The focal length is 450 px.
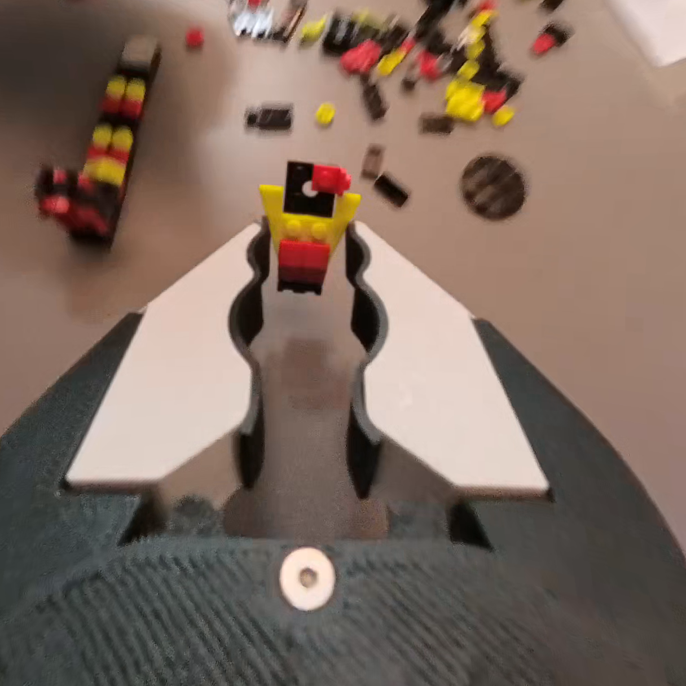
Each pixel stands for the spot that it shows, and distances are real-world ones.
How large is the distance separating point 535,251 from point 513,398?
0.153 meters

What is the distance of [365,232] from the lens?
0.398ft

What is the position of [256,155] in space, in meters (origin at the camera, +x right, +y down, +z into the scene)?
(-0.039, -0.086, 0.193)

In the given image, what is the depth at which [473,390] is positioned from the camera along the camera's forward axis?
82 mm

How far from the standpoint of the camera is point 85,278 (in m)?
0.173

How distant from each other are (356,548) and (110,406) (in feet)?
0.146

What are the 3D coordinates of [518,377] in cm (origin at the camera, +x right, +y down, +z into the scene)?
(3.0, 0.5, 8.5)

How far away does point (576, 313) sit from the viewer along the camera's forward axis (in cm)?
21.1

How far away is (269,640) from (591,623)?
0.033m

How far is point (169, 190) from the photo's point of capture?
0.183 meters

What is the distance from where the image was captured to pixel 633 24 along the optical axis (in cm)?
24.1

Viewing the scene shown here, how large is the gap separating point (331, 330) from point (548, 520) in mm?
131

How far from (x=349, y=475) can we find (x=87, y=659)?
5.50 inches

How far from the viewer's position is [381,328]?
0.094 meters

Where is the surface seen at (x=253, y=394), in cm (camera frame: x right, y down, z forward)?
(-1.5, 0.8, 7.8)

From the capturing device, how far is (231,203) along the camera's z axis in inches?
7.40

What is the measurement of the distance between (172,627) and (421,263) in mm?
172

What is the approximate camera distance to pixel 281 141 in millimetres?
196
